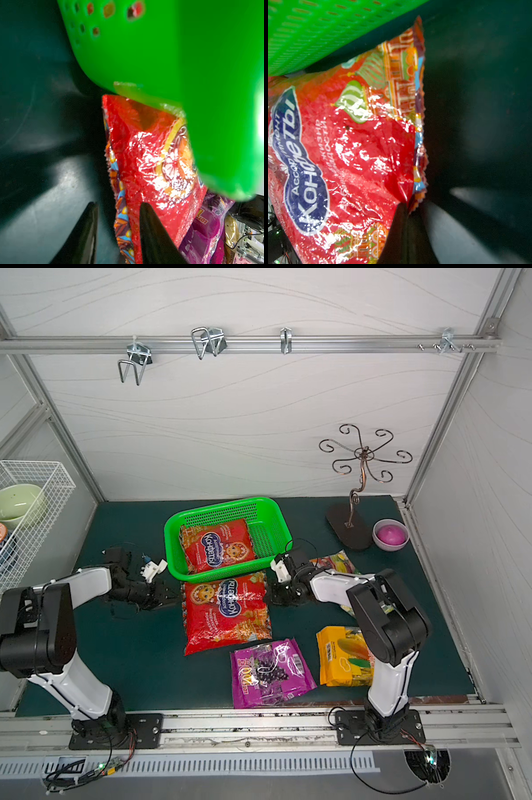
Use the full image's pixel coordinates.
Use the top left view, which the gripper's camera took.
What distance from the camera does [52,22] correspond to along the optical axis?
80 millimetres

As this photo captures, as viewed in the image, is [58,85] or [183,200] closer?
[58,85]

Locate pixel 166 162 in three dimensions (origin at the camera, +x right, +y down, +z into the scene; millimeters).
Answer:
(23, 20, 105)

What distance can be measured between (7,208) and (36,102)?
0.059 m

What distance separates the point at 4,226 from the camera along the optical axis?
0.080m

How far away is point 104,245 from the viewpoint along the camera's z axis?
0.151 m

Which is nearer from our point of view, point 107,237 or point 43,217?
point 43,217

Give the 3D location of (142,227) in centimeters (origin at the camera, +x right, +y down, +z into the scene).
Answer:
(0.5, 4.9, 8.2)

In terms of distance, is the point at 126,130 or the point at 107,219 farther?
the point at 107,219

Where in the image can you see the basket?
[207,68]

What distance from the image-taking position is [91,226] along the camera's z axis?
7.7cm

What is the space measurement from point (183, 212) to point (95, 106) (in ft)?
0.369

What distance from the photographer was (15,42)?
0.069m

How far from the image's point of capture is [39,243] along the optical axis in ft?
0.320

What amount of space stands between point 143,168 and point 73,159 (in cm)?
5.1

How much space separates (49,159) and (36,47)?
0.062m

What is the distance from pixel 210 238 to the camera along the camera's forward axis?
0.264 m

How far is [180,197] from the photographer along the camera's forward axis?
12.4cm
